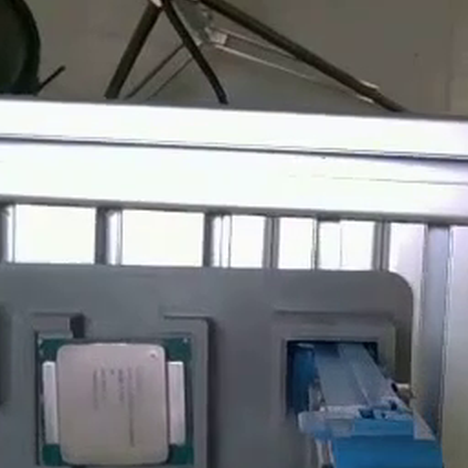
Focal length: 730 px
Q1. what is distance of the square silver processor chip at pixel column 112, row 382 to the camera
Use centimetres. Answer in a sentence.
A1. The square silver processor chip at pixel column 112, row 382 sits 24.9 cm from the camera.

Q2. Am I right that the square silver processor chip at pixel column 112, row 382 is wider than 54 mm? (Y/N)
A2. N.

